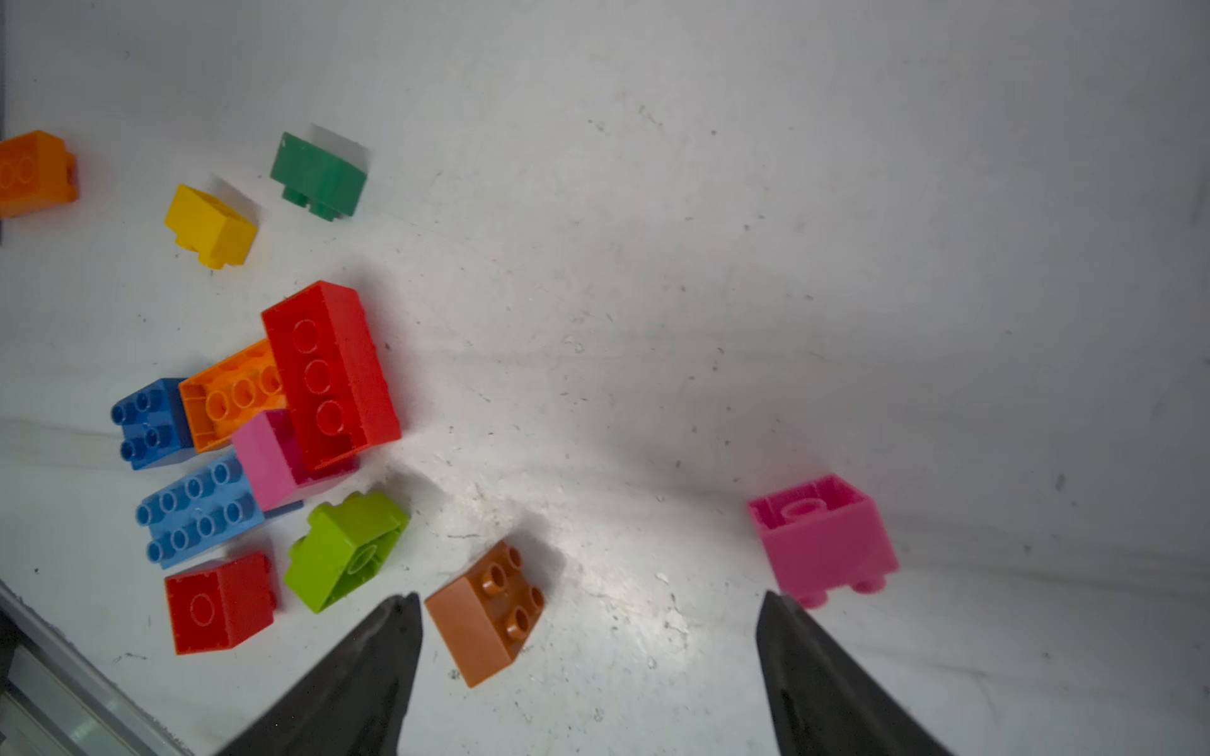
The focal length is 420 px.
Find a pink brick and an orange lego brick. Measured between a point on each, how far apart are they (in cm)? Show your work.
Pink brick: pixel (821, 528), depth ~ 11.7 cm
Orange lego brick: pixel (485, 610), depth ~ 14.0 cm
Difference across the image ~ 10.4 cm
Depth difference = 14.0 - 11.7 = 2.3 cm
Total distance = sqrt(difference across the image**2 + depth difference**2) = sqrt(10.4**2 + 2.3**2) = 10.7 cm
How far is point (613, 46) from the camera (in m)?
0.161
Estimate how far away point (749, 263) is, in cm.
15.1
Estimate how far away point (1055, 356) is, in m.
0.131
